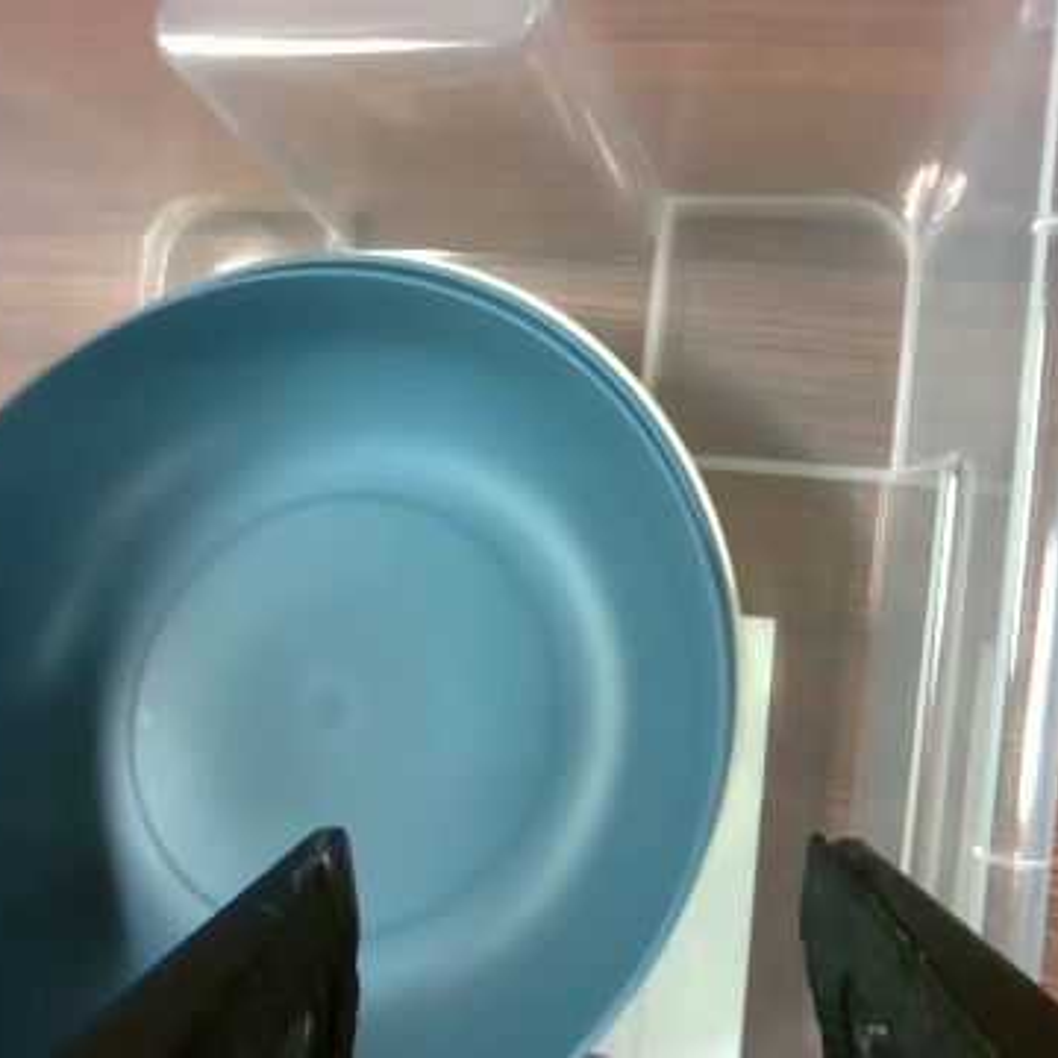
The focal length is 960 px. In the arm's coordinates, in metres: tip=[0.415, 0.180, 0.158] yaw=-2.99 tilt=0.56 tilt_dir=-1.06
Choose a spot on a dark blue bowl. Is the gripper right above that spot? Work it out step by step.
Dark blue bowl: pixel (304, 589)
Going straight down, the gripper lands at: (713, 741)
Error right in the image ≈ -0.119 m
Error up in the image ≈ 0.032 m
Image right, in the arm's axes = (cos(yaw), sin(yaw)) = (cos(-2.99), sin(-2.99)) = (-0.989, -0.151)
Image up, in the arm's axes = (-sin(yaw), cos(yaw)) = (0.151, -0.989)
Move = error right · image right + error up · image up = -0.119 · (-0.989, -0.151) + 0.032 · (0.151, -0.989) = (0.123, -0.014) m
New position = tip + move = (0.415, 0.180) + (0.123, -0.014) = (0.538, 0.166) m
Length of the move = √(0.123² + (-0.014)²) = 0.124 m
Lined up (within 0.02 m)? 0.124 ≥ 0.02, so no
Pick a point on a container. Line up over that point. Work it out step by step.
Container: pixel (786, 186)
Going straight down, the gripper lands at: (713, 741)
Error right in the image ≈ 0.014 m
Error up in the image ≈ 0.145 m
Image right, in the arm's axes = (cos(yaw), sin(yaw)) = (cos(-2.99), sin(-2.99)) = (-0.989, -0.151)
Image up, in the arm's axes = (-sin(yaw), cos(yaw)) = (0.151, -0.989)
Move = error right · image right + error up · image up = 0.014 · (-0.989, -0.151) + 0.145 · (0.151, -0.989) = (0.008, -0.146) m
New position = tip + move = (0.415, 0.180) + (0.008, -0.146) = (0.423, 0.034) m
Length of the move = √(0.008² + (-0.146)²) = 0.146 m
Already lined up (within 0.02 m)? 0.146 ≥ 0.02, so no
